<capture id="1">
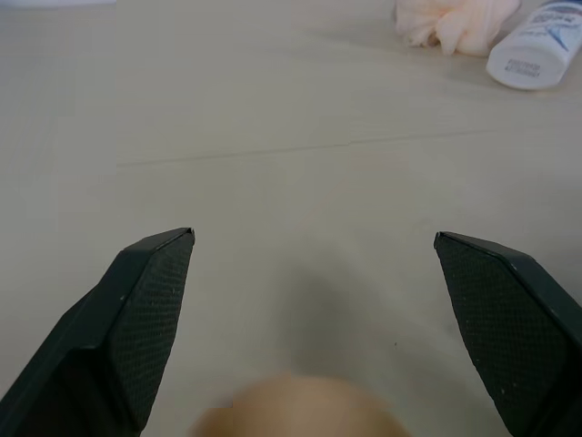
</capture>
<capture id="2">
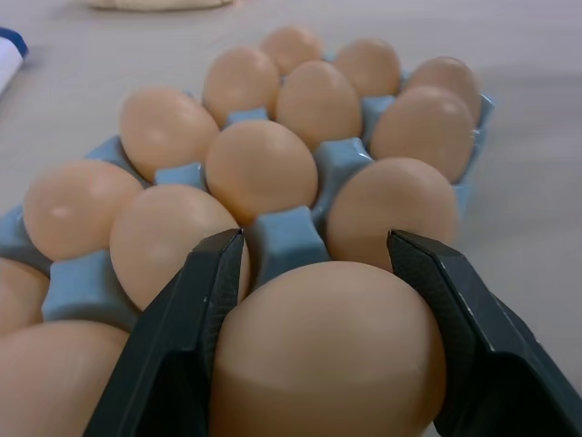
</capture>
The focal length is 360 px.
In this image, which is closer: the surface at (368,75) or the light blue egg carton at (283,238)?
the light blue egg carton at (283,238)
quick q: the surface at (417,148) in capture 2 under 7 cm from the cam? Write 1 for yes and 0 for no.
0
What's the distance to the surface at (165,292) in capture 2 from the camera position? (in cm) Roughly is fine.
7 cm
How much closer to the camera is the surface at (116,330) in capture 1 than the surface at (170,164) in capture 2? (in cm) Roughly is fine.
9 cm
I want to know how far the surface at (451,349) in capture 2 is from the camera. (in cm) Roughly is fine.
7 cm
